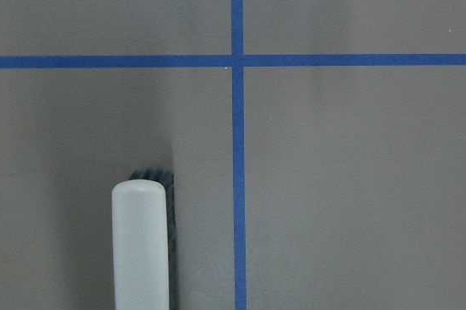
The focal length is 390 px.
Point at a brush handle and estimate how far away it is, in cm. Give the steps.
Position in the image: (139, 217)
Edge pixels: (113, 258), (167, 257)
Size in the image = √((167 − 113)² + (258 − 257)²) = 54 px
Actual size ≈ 3.8 cm
Distance = focal length × actual size ÷ size in the image = 390 × 3.8 ÷ 54 = 27.4 cm
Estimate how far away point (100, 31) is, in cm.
32.0
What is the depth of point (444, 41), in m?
0.340
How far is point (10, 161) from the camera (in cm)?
32.2
